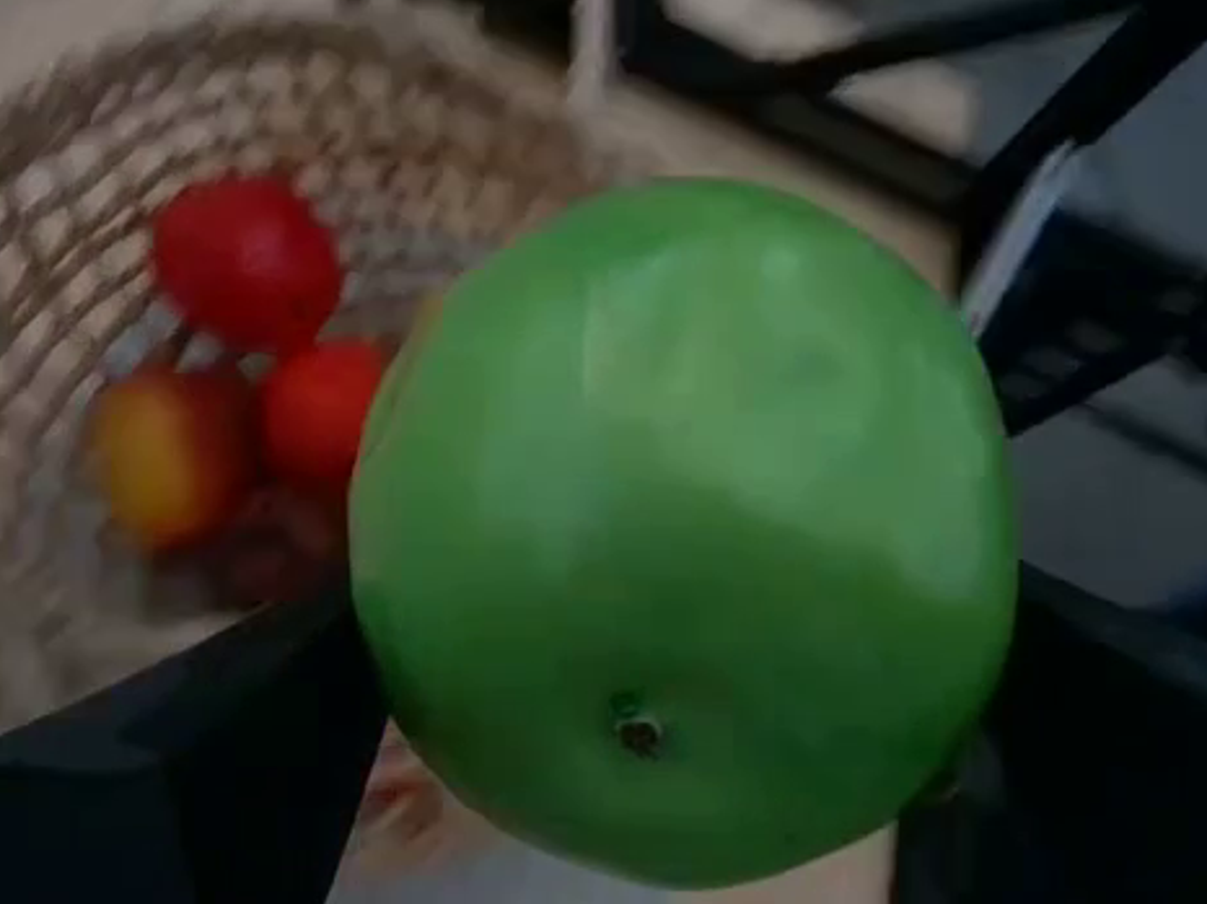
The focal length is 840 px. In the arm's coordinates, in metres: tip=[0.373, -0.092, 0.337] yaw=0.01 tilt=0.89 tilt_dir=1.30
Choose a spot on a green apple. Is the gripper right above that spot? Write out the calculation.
Green apple: at (682, 529)
Going straight down, the gripper lands at: (692, 599)
Offset right in the picture ≈ -0.017 m
Offset up in the picture ≈ -0.007 m (measured in the arm's xy plane; from this camera angle, the point appears above the landing spot)
Picture right, in the arm's axes = (cos(yaw), sin(yaw)) = (cos(0.01), sin(0.01)) = (1.000, 0.010)
Picture up, in the arm's axes = (-sin(yaw), cos(yaw)) = (-0.010, 1.000)
Move = offset right * picture right + offset up * picture up = -0.017 * (1.000, 0.010) + (-0.007) * (-0.010, 1.000) = (-0.017, -0.007) m
Target = tip + move = (0.373, -0.092) + (-0.017, -0.007) = (0.356, -0.099) m
Length of the move = sqrt((-0.017)^2 + (-0.007)^2) = 0.018 m
Lined up (within 0.02 m)? 0.018 < 0.02, so yes
